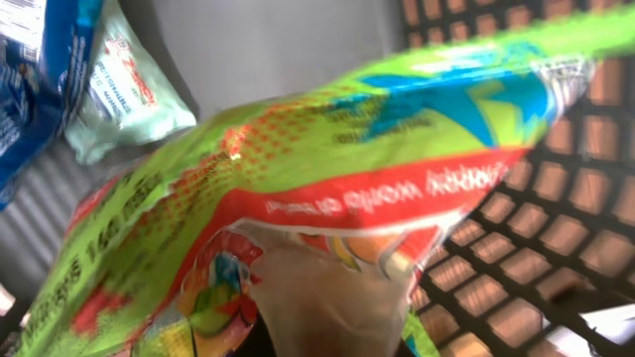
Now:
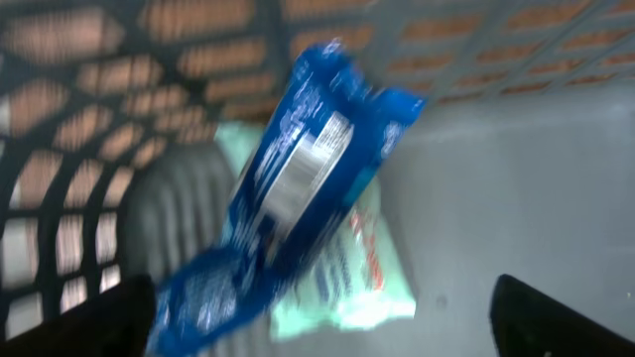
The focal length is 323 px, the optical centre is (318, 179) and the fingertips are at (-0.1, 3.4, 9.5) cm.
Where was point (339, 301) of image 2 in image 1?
[123, 120]
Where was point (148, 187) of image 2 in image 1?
out of view
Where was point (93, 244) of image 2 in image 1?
out of view
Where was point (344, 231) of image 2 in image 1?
[105, 60]
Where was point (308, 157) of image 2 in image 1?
out of view
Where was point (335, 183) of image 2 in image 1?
[60, 3]
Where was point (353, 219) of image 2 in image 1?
[109, 47]
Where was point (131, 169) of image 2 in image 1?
out of view
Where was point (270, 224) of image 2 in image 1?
[15, 52]
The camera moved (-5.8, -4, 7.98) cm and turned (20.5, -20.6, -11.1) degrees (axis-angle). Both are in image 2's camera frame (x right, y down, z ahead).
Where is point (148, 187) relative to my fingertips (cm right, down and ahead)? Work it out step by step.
Same point in image 1: out of view, so can't triangulate
Depth by eye: about 19.4 cm
Right of the camera = (x - centre x) * depth / focal length = (148 - 318) * 19.4 / 323 = -10.2 cm
Down from the camera = (y - centre y) * depth / focal length = (187 - 179) * 19.4 / 323 = 0.5 cm
Offset = (right, down, depth) - fingertips = (-10.2, 0.5, 19.4) - (-0.1, 3.4, 9.5) = (-10.1, -2.9, 9.9) cm
Would the fingertips close on that exact spot? no
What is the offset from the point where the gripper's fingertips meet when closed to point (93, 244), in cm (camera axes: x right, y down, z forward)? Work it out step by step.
Same point in image 1: out of view, so can't triangulate
Depth by eye: about 16.7 cm
Right of the camera: about -11.8 cm
Down from the camera: about 3.4 cm
Offset = (right, down, depth) - fingertips = (-11.8, 3.4, 16.7) - (-0.1, 3.4, 9.5) = (-11.7, 0.0, 7.2) cm
Would the fingertips close on that exact spot? no
